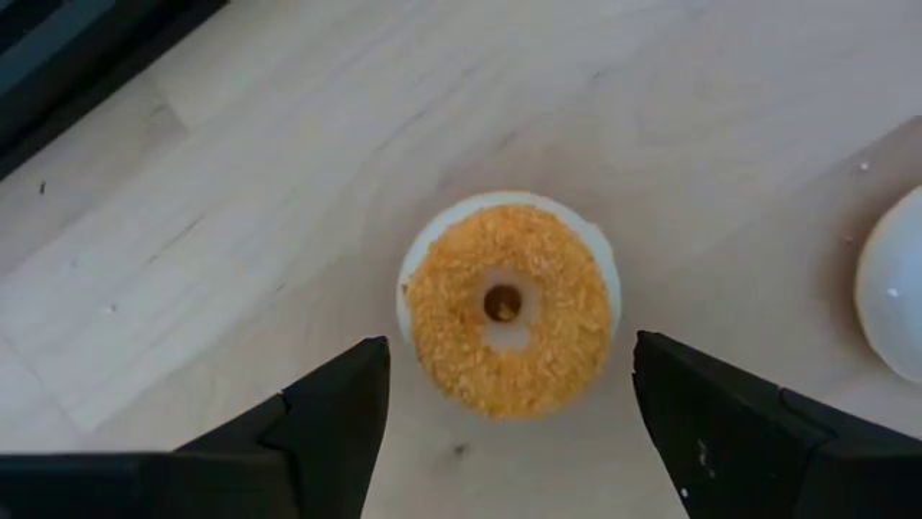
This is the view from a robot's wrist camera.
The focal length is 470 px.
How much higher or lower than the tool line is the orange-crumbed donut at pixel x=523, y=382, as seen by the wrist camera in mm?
down by 9 mm

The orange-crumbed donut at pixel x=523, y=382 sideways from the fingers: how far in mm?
right by 4 mm

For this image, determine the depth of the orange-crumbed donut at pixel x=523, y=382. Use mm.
around 111 mm

